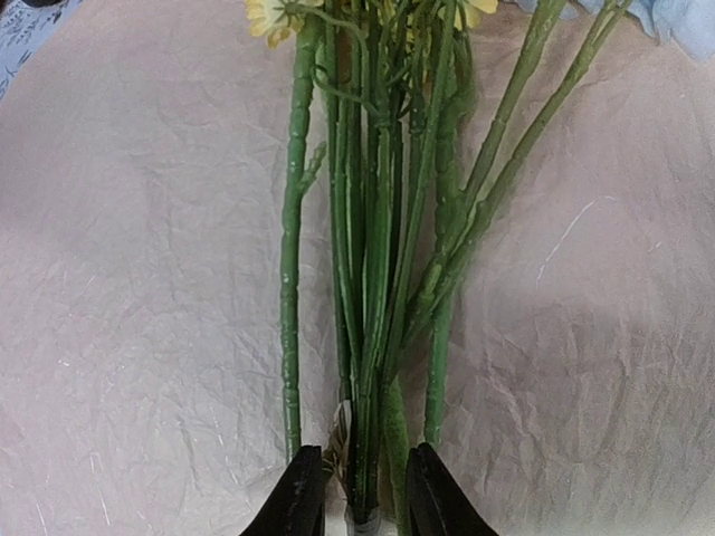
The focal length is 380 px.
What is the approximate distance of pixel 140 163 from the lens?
130mm

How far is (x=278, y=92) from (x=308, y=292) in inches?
2.80

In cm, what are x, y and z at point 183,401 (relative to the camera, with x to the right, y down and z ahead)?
(-6.1, 4.7, 11.7)

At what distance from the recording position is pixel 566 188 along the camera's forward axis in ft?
0.332

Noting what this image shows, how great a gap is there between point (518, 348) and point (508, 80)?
0.277ft

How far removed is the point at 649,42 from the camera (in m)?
0.098

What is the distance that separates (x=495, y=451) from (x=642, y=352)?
2.18 inches

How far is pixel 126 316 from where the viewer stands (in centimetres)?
12.4

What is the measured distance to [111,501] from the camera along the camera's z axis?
11.8cm

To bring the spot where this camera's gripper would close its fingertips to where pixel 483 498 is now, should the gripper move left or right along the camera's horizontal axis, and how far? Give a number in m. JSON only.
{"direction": "right", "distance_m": 0.037}

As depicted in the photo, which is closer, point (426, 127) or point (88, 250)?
point (426, 127)

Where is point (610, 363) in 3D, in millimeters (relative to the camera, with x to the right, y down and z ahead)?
(76, 29, 95)

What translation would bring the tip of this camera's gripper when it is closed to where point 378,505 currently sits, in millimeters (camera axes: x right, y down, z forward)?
(4, 19, 5)

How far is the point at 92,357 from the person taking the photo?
12.5 centimetres

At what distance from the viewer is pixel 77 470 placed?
12.2 cm

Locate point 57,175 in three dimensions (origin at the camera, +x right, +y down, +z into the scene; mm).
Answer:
(-145, -43, 140)

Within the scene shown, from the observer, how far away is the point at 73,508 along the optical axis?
0.121 m

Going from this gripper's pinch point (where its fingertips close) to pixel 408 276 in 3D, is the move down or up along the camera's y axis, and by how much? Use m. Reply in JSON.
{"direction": "up", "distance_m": 0.050}

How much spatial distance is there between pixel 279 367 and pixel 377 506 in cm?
5.2

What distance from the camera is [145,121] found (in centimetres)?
13.2

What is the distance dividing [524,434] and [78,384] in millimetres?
170

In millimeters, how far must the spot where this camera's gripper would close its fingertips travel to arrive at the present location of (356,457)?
2

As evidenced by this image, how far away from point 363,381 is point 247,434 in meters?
0.047

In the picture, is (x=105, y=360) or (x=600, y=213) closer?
(x=600, y=213)
